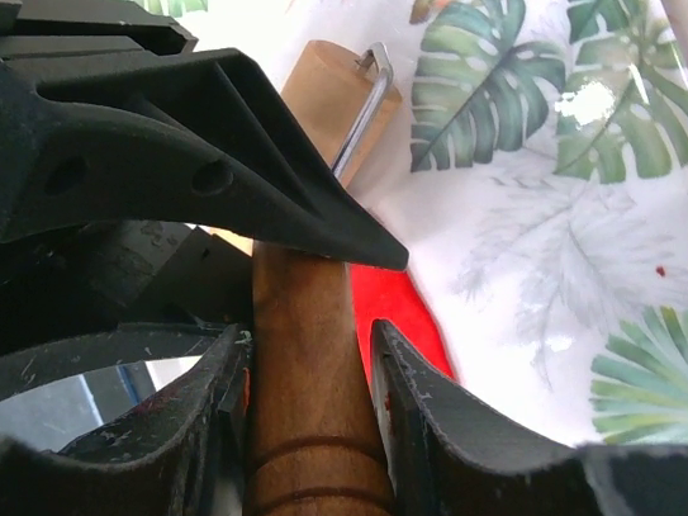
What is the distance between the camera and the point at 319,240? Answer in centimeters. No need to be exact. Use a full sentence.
Along the camera's viewing axis, the point at 319,240 is 14 cm out.

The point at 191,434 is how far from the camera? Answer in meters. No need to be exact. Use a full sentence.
In this image, the depth of the point at 191,434 is roughly 0.07 m.

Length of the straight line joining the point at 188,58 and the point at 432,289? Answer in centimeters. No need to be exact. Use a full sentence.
In the real scene, the point at 188,58 and the point at 432,289 are separated by 14 cm, point to point.

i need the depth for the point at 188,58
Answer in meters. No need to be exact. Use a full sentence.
The range from the camera to the point at 188,58 is 0.13 m.

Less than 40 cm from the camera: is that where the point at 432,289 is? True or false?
True.

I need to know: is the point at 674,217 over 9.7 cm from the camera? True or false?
True.

